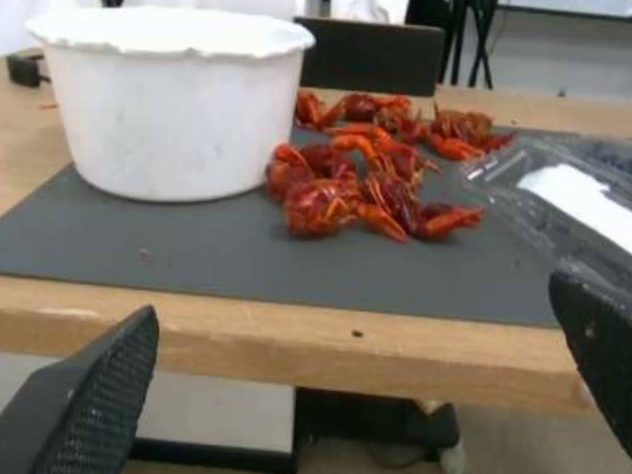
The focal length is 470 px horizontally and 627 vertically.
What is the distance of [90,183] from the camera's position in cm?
38.5

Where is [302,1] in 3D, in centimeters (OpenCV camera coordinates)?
(-2.3, -30.1, 81.5)

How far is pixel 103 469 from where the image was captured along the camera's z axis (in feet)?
0.281

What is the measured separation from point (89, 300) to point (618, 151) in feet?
1.584

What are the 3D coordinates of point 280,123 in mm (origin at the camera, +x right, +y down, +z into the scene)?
(-30, -70, 393)

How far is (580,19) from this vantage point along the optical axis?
264.1 centimetres

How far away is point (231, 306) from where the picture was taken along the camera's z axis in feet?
0.882

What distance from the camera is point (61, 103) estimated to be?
36.7cm

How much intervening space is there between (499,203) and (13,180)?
0.404 m

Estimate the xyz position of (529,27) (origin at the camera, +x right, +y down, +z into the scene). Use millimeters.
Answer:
(1198, -879, 2675)

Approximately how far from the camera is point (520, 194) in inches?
14.88

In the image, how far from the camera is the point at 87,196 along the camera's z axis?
1.219ft

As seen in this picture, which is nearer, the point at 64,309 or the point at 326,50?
the point at 64,309

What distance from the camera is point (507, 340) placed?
0.258m

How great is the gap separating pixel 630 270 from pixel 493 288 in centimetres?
9.1

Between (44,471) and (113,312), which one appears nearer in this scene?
(44,471)

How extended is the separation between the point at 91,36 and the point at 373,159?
0.920ft

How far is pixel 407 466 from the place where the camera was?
3.993ft

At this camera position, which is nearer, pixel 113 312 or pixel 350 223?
pixel 113 312

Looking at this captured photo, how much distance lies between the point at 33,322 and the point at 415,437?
1084 millimetres

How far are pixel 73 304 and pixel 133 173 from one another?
0.379 feet

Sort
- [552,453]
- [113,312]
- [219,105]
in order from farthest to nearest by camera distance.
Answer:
[552,453], [219,105], [113,312]

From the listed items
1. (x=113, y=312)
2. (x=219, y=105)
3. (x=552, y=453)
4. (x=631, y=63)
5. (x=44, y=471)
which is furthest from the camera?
(x=631, y=63)
